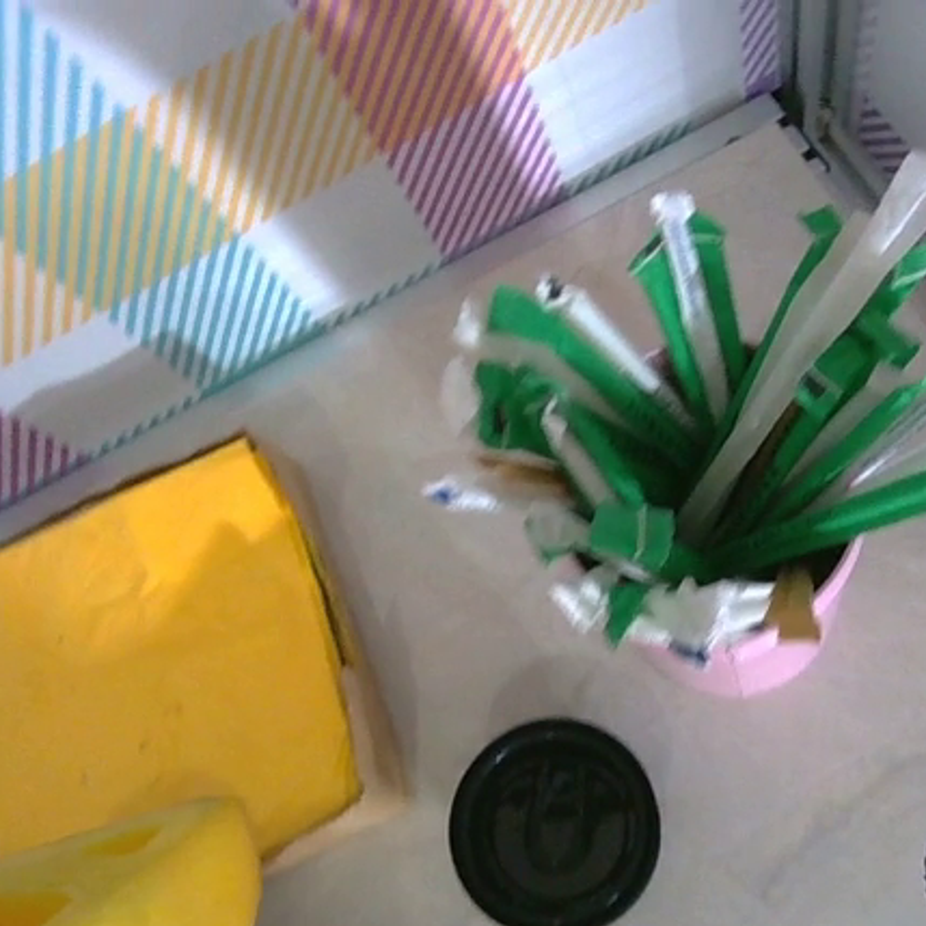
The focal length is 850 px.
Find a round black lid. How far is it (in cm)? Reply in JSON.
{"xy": [555, 810], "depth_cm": 37.7}
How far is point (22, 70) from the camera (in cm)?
34.0
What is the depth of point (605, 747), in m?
0.371
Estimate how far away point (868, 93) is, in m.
0.503
